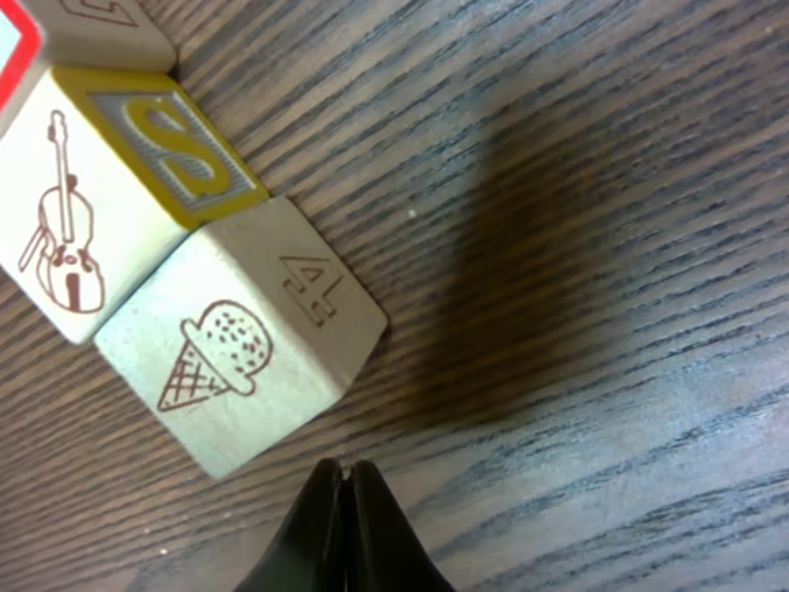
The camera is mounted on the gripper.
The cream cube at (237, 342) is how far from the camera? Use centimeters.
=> 7.7 centimeters
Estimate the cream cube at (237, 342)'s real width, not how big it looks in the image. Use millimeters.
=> 40 millimeters
